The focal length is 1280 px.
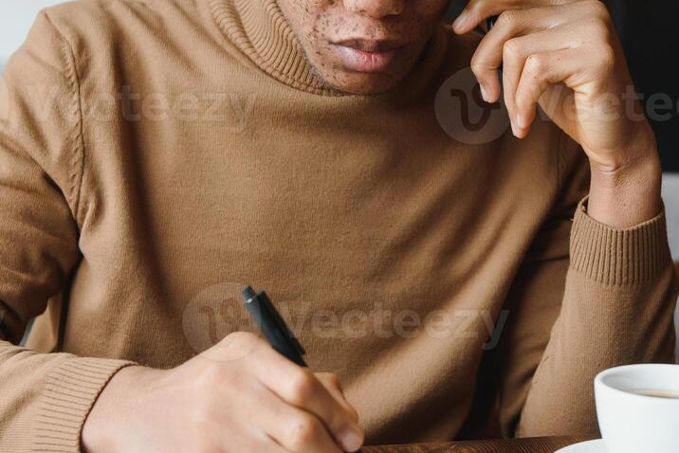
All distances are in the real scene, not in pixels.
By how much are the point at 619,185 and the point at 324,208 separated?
0.28m

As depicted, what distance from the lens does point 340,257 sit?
121cm

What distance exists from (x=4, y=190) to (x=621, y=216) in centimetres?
54

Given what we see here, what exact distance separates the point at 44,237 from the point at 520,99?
17.1 inches

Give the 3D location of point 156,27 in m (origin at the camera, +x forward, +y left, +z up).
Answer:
(1.26, 0.18, 0.20)

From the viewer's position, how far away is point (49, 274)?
116cm

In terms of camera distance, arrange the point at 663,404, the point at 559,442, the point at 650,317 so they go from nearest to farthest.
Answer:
the point at 663,404, the point at 559,442, the point at 650,317

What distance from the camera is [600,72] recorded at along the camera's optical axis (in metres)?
1.07

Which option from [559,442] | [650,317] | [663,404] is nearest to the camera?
[663,404]

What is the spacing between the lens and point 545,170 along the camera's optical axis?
1.28m

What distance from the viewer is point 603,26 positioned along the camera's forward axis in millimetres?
1093

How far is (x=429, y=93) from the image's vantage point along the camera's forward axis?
1261 millimetres

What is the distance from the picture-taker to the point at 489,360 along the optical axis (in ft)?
4.28

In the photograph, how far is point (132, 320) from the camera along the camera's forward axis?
1.18 m

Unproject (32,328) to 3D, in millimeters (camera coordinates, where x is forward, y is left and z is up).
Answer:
(1347, 323, -107)

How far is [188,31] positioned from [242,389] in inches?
21.9

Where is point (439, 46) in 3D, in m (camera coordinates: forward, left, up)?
(1.28, -0.10, 0.18)

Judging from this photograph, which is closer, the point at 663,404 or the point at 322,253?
the point at 663,404

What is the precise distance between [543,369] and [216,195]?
34cm

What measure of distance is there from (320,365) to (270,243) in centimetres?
12

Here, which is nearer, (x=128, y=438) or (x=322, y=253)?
(x=128, y=438)

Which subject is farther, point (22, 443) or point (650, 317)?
point (650, 317)

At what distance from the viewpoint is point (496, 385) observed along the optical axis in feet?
4.31
